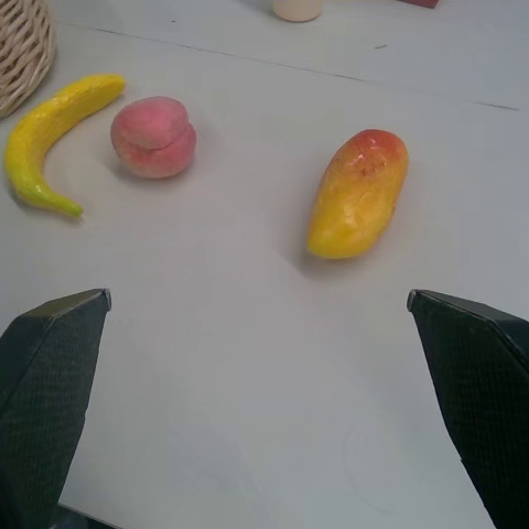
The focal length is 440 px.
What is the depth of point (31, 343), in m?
0.068
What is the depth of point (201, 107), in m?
0.376
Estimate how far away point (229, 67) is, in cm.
40.7
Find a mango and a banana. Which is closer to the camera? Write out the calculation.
Mango: at (356, 193), depth ≈ 26.5 cm
Banana: at (52, 130), depth ≈ 34.4 cm
Depths: 26.5 < 34.4
Closer to the camera: mango
